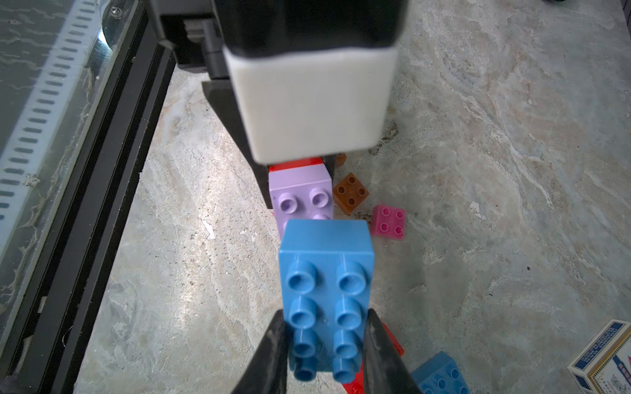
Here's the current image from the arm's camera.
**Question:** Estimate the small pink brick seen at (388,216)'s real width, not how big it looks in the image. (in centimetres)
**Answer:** 3.5 cm

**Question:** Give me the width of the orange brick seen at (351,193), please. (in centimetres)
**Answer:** I'd estimate 3.5 cm.

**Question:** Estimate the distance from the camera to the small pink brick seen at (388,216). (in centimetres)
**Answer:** 24.3 cm from the camera.

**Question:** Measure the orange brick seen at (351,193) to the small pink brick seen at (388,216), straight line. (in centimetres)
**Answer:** I get 4.7 cm.

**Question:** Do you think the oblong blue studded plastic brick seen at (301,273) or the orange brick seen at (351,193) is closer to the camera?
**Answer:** The oblong blue studded plastic brick is the nearer one.

